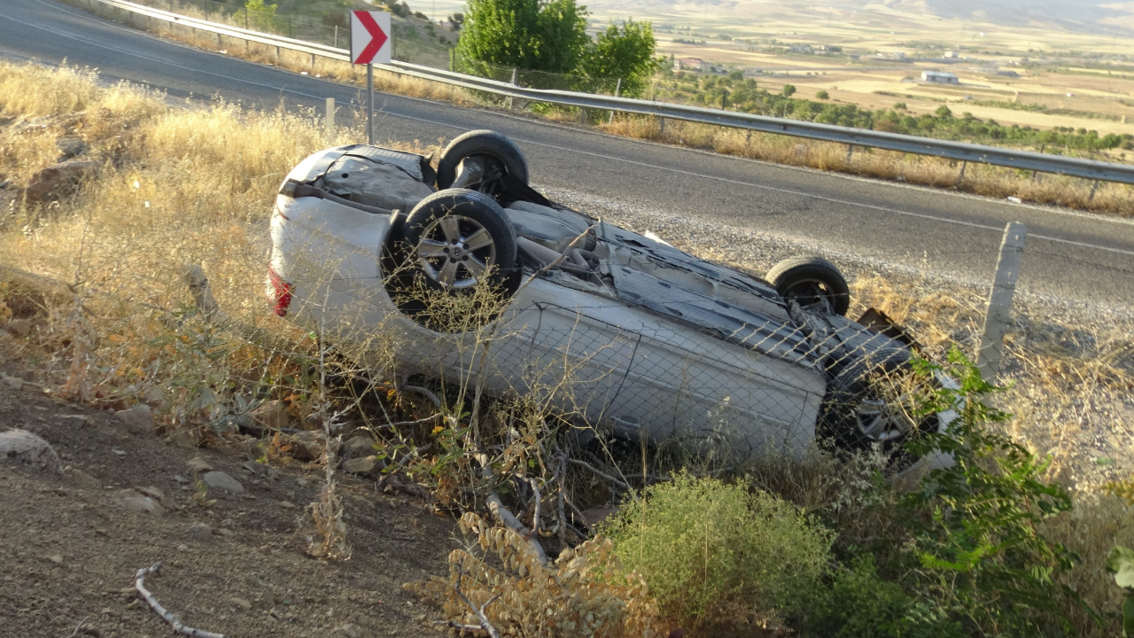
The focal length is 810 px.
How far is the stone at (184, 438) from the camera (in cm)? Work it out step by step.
Endpoints: (164, 439), (200, 439)
Physical size ≈ 17.5 cm
Apparent size = 200 - 164 = 36 px
Distance from the camera = focal length · physical size / apparent size = 810 · 17.5 / 36 = 393.8 cm
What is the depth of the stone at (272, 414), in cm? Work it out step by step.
Endpoints: (250, 414), (289, 414)
Physical size ≈ 22.2 cm
Apparent size = 289 - 250 = 39 px
Distance from the camera = focal length · physical size / apparent size = 810 · 22.2 / 39 = 461.1 cm
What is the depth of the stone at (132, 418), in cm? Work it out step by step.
Endpoints: (114, 414), (153, 414)
Physical size ≈ 18.6 cm
Apparent size = 153 - 114 = 39 px
Distance from the camera = focal length · physical size / apparent size = 810 · 18.6 / 39 = 386.3 cm
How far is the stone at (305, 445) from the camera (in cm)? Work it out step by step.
Endpoints: (280, 445), (325, 445)
Physical size ≈ 24.4 cm
Apparent size = 325 - 280 = 45 px
Distance from the camera = focal length · physical size / apparent size = 810 · 24.4 / 45 = 439.2 cm
